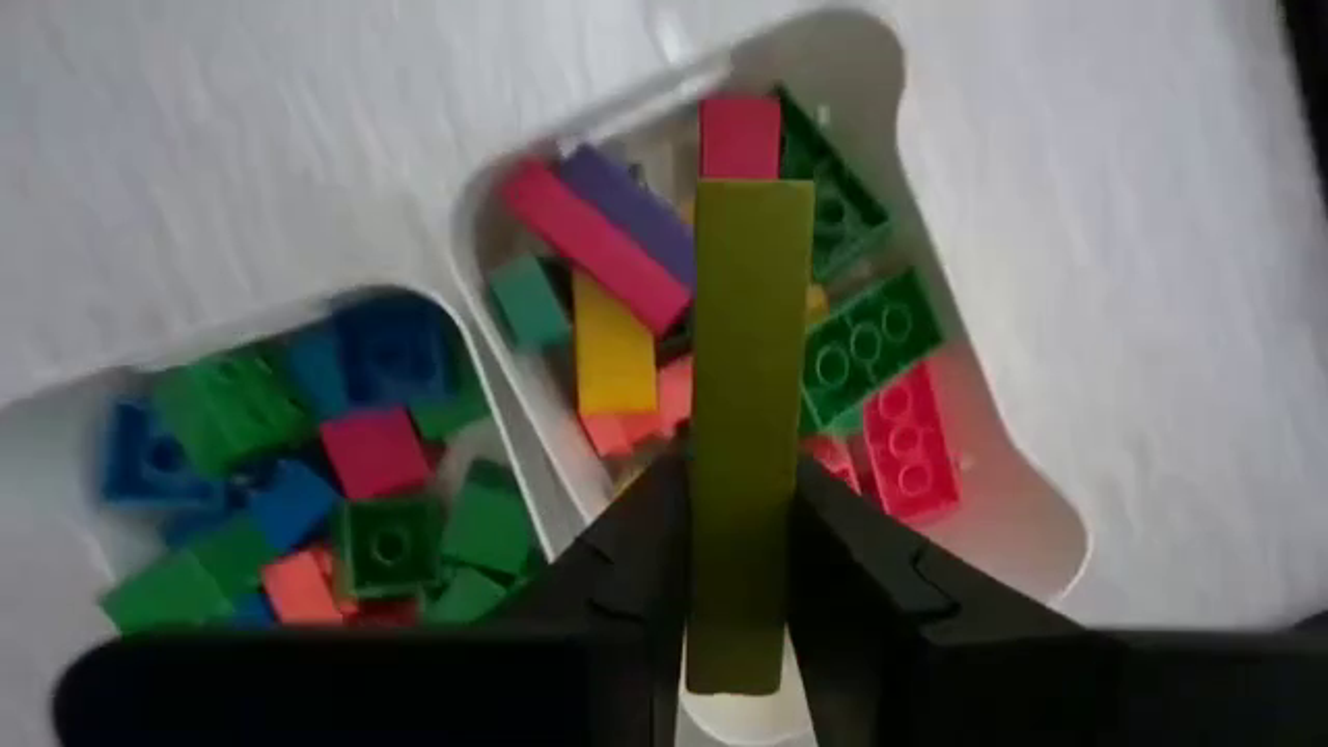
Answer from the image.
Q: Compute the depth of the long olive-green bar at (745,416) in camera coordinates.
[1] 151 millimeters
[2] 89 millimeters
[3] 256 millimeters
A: 2
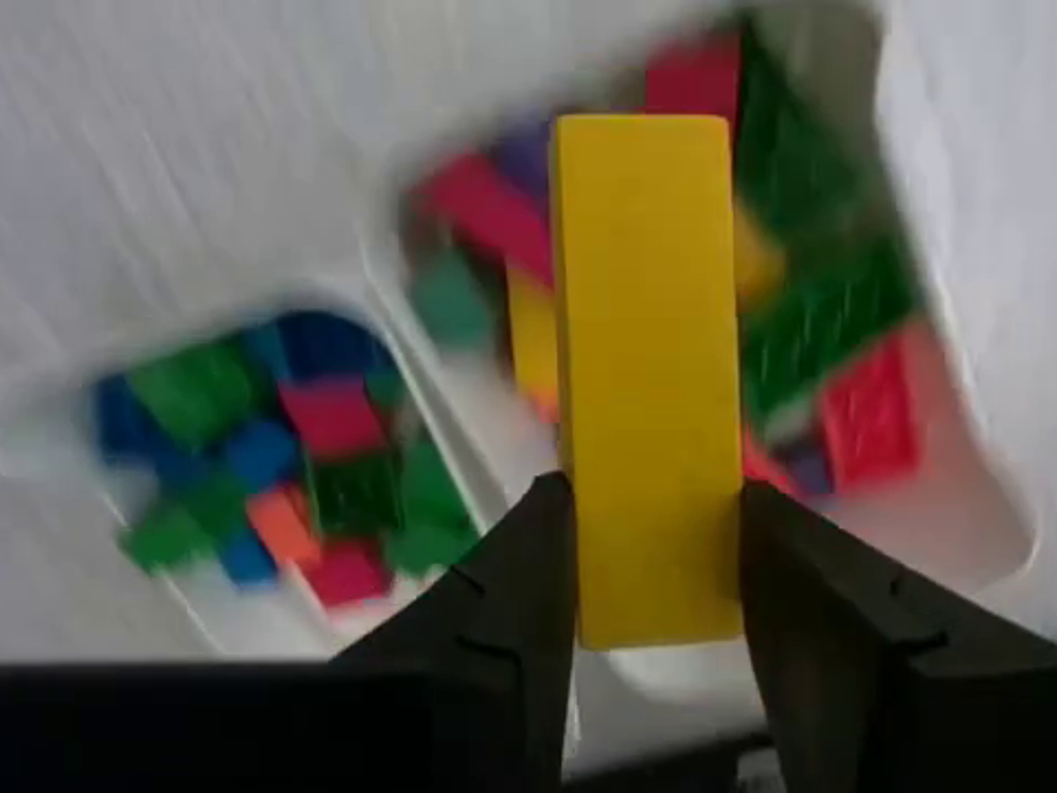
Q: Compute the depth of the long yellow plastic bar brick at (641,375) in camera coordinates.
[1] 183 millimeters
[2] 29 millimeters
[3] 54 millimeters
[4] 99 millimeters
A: 4
